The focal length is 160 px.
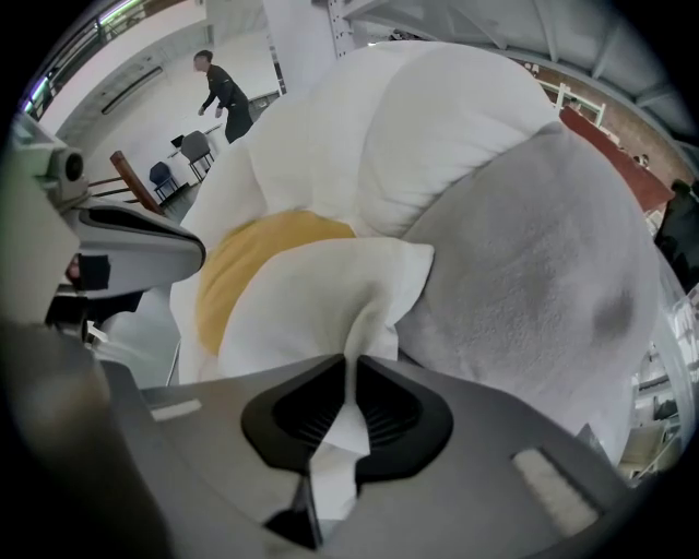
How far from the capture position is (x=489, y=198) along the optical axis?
0.347ft

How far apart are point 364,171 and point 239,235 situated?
317 millimetres

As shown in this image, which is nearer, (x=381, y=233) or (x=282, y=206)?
(x=381, y=233)

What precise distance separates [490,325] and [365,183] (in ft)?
0.826

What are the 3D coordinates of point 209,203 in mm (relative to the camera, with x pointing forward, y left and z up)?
(340, 383, 195)

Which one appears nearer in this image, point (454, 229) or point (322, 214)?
point (454, 229)

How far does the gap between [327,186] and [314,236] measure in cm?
11.0

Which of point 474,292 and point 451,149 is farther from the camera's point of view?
point 451,149

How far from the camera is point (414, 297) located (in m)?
0.142

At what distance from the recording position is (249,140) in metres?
0.332

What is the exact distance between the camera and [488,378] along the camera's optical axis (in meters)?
0.083

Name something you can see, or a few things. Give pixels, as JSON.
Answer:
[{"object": "person", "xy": [224, 88]}]

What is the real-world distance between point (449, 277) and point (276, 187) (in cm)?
42.3

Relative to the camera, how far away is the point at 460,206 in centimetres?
13.1

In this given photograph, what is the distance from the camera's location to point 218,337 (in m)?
0.225

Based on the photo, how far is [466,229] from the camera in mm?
120

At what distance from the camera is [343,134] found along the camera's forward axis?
239mm

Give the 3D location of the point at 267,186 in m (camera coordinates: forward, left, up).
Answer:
(0.367, 0.218, 0.231)
